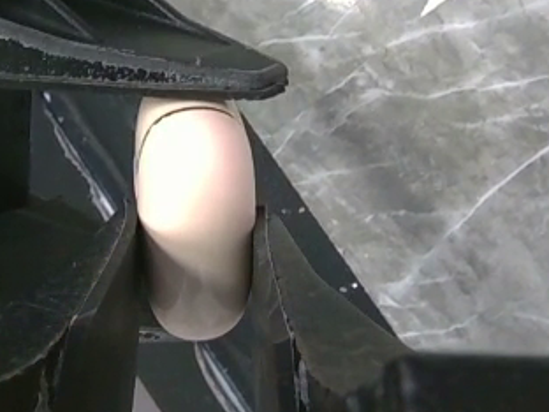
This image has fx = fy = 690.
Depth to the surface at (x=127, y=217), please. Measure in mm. around 137 mm
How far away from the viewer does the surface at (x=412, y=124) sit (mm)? around 325 mm
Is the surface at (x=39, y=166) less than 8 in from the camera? no
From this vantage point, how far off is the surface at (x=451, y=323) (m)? around 0.341 m
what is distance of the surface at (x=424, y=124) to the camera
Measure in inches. around 12.7 in
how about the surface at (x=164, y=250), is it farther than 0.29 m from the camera no
